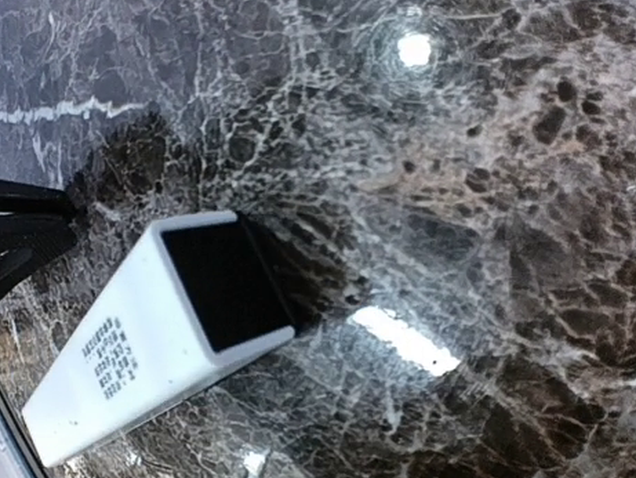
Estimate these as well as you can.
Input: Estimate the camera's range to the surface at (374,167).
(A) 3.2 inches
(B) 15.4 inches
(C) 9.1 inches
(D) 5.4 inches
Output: (A)
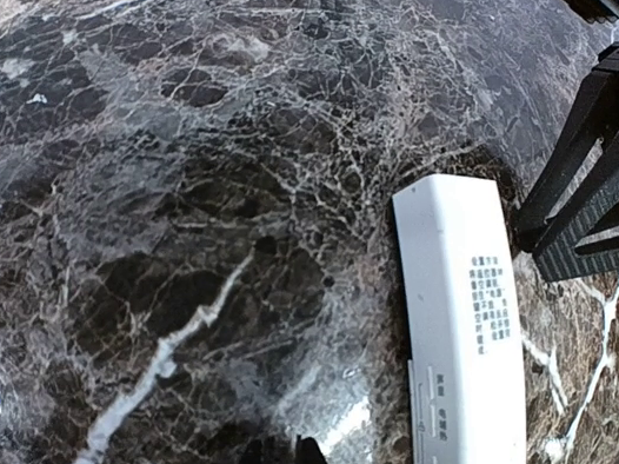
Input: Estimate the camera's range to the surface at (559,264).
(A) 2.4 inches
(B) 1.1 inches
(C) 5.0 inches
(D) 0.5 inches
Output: (C)
